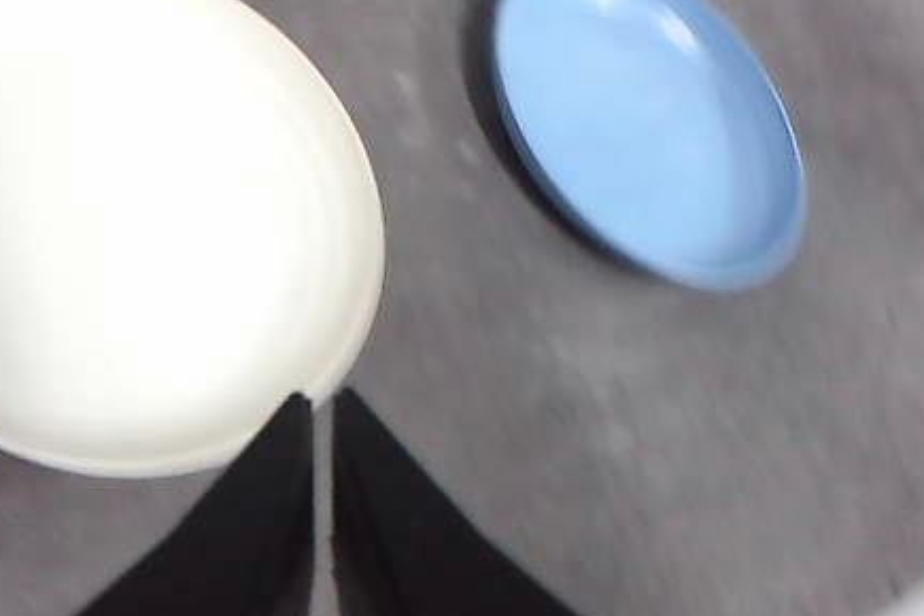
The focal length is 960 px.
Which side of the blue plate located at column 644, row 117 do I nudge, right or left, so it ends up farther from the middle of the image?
Left.
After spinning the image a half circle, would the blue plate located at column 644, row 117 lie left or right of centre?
Left.
